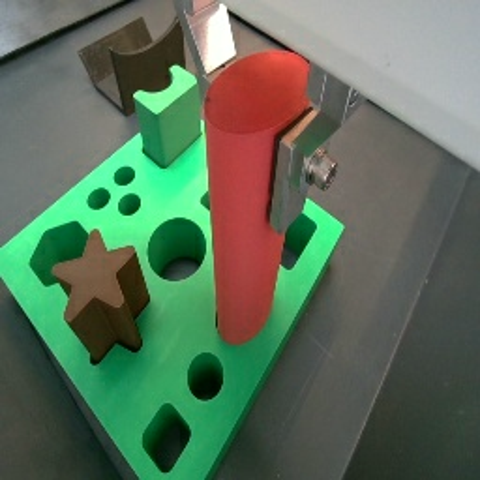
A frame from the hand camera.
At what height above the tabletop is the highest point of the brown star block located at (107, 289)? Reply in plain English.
Measured up from the tabletop, the highest point of the brown star block located at (107, 289) is at 10.0 centimetres.
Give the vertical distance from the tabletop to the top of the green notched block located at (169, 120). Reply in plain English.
The top of the green notched block located at (169, 120) is 10.0 centimetres above the tabletop.
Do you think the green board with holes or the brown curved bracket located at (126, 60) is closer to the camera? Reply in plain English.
Between the green board with holes and the brown curved bracket located at (126, 60), the lens is nearest to the green board with holes.
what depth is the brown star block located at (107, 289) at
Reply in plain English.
The range from the camera to the brown star block located at (107, 289) is 18.7 centimetres.
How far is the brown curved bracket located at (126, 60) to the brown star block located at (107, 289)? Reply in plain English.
A straight line from the brown curved bracket located at (126, 60) to the brown star block located at (107, 289) would be 29.0 centimetres long.
